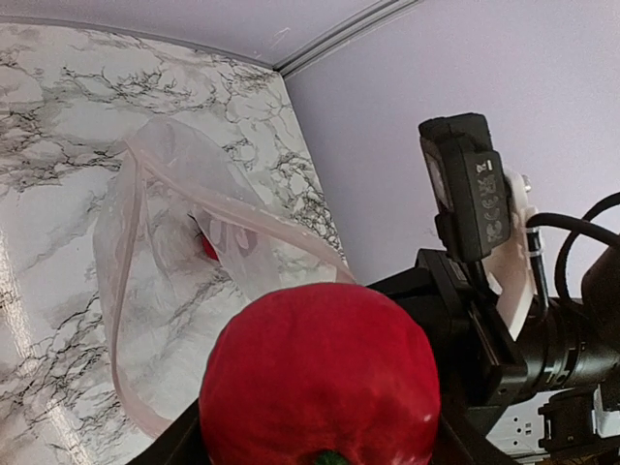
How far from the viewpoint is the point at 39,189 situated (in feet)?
0.779

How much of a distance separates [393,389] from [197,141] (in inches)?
17.13

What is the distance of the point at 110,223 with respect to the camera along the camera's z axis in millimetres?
298

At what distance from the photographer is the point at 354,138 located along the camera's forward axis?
647mm

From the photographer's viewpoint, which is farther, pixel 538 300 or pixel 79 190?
pixel 79 190

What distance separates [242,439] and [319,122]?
0.684m

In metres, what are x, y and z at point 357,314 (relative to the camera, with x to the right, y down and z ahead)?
(0.010, 0.018, 0.077)

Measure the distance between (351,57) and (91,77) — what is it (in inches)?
19.69

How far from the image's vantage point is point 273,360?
69 mm

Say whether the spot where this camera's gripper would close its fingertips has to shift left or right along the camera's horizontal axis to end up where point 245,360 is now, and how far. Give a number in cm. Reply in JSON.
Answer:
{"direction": "left", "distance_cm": 1.7}

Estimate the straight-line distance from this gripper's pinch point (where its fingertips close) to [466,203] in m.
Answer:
0.084

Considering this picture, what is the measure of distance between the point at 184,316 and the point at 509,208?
1.115ft

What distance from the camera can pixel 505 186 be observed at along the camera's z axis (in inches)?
4.06

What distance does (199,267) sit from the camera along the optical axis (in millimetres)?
380

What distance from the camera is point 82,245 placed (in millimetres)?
267

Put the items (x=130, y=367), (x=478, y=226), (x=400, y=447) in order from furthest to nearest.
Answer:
(x=130, y=367) → (x=478, y=226) → (x=400, y=447)

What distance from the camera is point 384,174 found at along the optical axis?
24.87 inches

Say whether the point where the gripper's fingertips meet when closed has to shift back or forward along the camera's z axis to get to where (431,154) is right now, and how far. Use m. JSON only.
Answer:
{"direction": "forward", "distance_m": 0.020}

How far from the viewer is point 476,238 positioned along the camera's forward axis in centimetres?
10.9

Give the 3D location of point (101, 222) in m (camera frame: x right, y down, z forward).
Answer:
(-0.223, -0.017, 0.290)

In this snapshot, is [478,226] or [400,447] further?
[478,226]

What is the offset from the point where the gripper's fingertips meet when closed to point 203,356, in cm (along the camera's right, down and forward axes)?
(-13.1, 8.3, 25.7)

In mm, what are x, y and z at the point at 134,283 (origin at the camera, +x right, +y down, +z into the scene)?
(-191, 47, 306)

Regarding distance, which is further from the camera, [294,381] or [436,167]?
[436,167]

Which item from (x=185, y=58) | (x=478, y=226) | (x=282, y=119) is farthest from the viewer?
(x=282, y=119)

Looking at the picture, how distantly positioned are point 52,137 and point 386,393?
375 mm

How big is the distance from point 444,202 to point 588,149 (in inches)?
21.38
